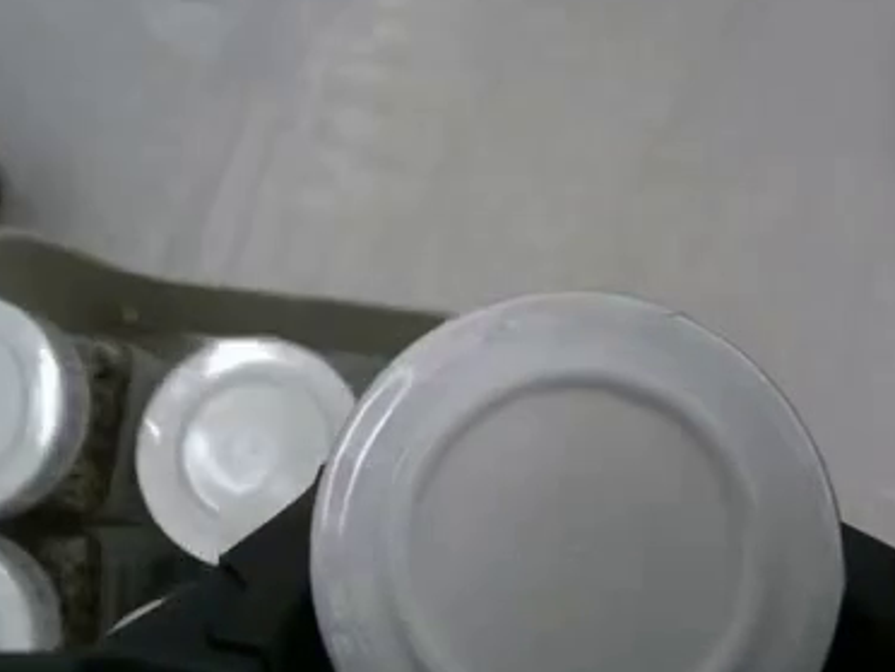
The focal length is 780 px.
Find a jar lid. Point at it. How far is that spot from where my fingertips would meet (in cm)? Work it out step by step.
Where the fingertips would meet: pixel (529, 502), depth: about 11.0 cm
Jar lid: pixel (576, 531), depth: about 6.4 cm
Forward = object depth - fingertip depth = 6.4 - 11.0 = -4.6 cm
Right of the fingertips: about 0.0 cm
Down from the fingertips: about -0.6 cm
Straight-line distance = sqrt(forward^2 + right^2 + down^2) = sqrt((-4.6)^2 + 0.0^2 + (-0.6)^2) = 4.6 cm
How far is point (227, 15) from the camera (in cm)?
28.6
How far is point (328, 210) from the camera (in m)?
0.276
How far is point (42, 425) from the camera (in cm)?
14.9
